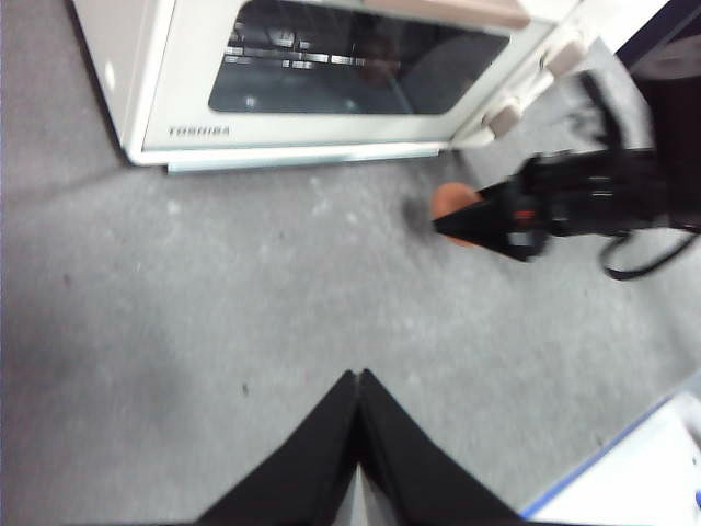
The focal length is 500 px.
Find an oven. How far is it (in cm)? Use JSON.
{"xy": [198, 110], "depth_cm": 31.0}
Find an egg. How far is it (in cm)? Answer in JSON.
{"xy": [451, 202], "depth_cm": 45.0}
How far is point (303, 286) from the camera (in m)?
0.377
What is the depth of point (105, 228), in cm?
32.5
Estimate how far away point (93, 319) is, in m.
0.295
